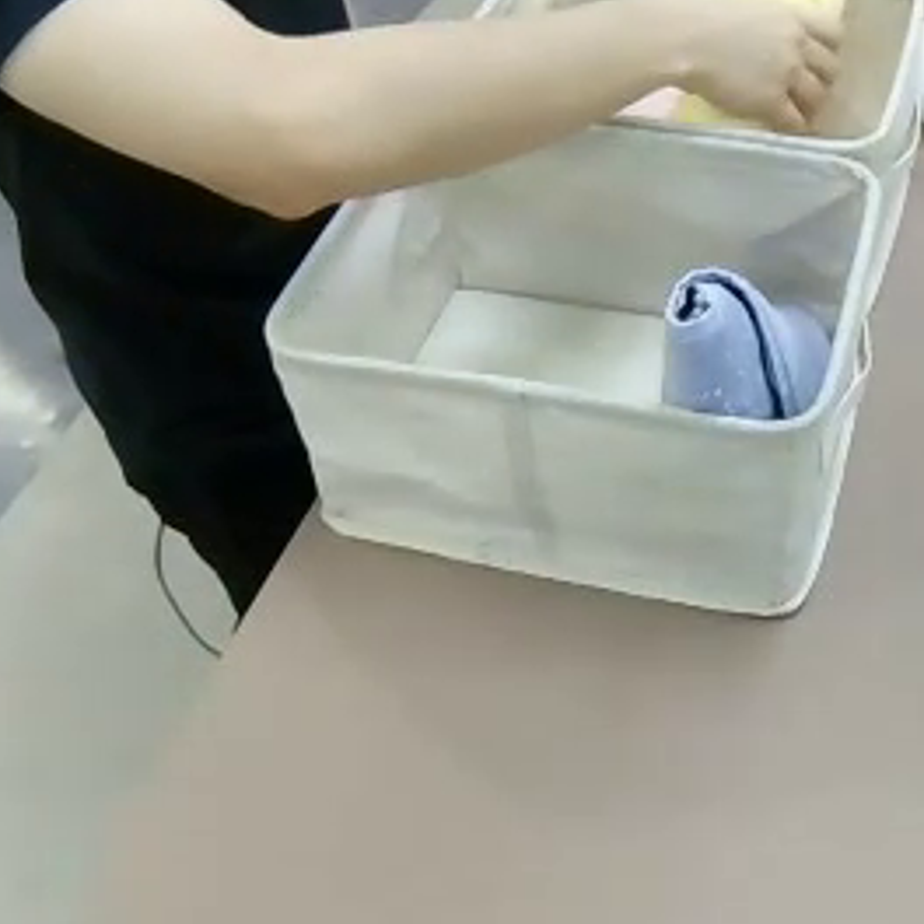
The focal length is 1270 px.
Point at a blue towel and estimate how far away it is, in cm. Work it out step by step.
Pixel: (743, 355)
Edges: (741, 414), (752, 285)
Size in the image = √((752 − 741)² + (414 − 285)²) = 129 px
Physical size ≈ 5.9 cm
Depth = focal length × physical size / size in the image = 1270 × 5.9 / 129 = 58.1 cm
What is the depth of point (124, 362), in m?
0.803
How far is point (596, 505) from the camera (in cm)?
62.3
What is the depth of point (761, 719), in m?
0.630
